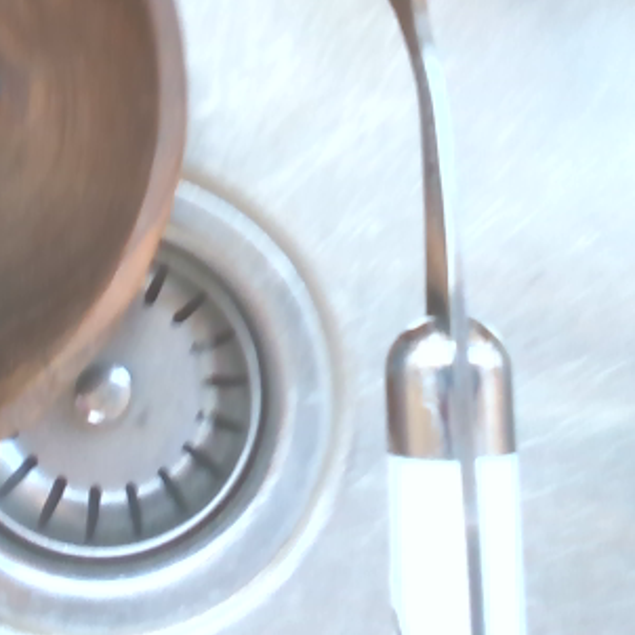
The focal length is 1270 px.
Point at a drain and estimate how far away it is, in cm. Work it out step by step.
Pixel: (139, 457)
Edges: (38, 545), (243, 320)
Apparent span = sqrt((243 - 38)^2 + (545 - 320)^2) = 304 px
True span: about 7.4 cm
Depth = focal length * true span / apparent span = 1270 * 7.4 / 304 = 30.9 cm
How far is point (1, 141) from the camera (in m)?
0.298
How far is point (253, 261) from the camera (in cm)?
31.1
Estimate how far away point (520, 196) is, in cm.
31.1
